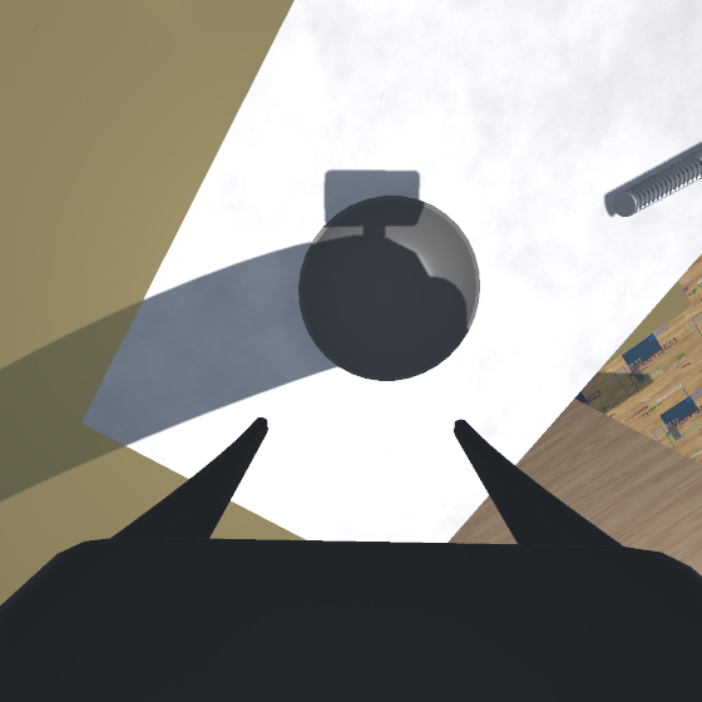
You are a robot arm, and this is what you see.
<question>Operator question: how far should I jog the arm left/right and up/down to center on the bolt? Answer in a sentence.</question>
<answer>Along its own axes, the gripper should go toward the bolt by 21.5 cm to the right and 13.9 cm up.</answer>
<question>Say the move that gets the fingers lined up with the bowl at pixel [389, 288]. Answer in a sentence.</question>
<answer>Depth aside, aligning with the bowl needs a move of 2.5 cm to the right and 6.5 cm up.</answer>
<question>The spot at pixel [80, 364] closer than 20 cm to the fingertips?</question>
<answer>no</answer>
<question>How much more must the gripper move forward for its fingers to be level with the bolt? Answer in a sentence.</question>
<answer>Along the gripper's pointing direction, the bolt lies ahead of the fingertips by 10.2 cm.</answer>
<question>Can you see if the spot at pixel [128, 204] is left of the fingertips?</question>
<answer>yes</answer>
